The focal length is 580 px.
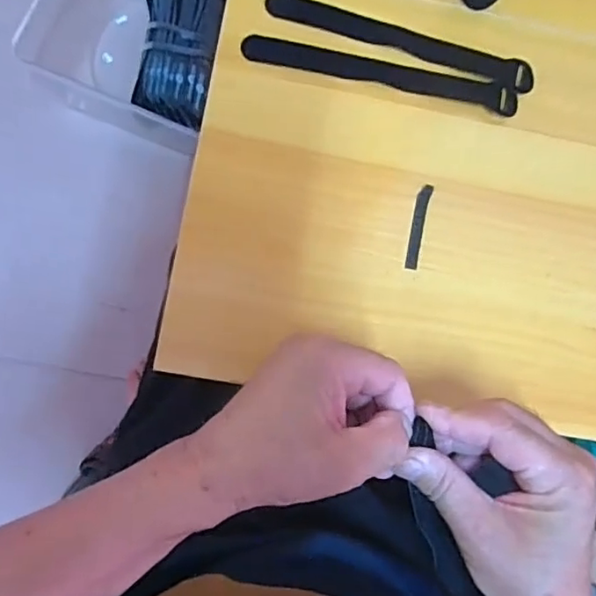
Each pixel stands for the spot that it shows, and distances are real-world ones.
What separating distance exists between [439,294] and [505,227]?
69mm

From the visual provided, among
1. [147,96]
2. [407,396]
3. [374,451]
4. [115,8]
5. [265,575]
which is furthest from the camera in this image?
[115,8]

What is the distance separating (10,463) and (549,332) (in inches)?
30.81

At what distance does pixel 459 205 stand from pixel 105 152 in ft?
2.06

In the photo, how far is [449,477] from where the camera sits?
29.5 cm

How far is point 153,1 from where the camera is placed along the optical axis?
858 millimetres

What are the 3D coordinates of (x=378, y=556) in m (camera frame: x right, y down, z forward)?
(0.059, 0.191, 0.416)

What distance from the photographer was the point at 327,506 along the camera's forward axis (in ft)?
1.37

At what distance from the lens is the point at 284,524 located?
405mm

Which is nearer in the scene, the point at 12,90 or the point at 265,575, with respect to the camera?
the point at 265,575

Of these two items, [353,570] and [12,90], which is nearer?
[353,570]

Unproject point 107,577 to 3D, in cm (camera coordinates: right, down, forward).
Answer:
(-9.0, 13.3, 27.2)

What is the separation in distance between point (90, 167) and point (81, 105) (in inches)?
3.80

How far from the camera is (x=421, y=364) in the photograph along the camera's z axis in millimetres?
389

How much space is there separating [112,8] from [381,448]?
90.9 cm

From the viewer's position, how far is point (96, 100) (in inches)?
34.97

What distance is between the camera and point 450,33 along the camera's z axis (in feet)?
1.42

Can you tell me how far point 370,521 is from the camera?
0.42 metres

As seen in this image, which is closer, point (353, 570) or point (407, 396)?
point (407, 396)

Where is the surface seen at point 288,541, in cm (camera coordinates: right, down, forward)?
(-0.6, 17.2, 40.2)

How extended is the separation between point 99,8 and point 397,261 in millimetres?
777

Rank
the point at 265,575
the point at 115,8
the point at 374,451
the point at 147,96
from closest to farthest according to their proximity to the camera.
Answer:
the point at 374,451 → the point at 265,575 → the point at 147,96 → the point at 115,8

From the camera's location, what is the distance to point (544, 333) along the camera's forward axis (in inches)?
15.60
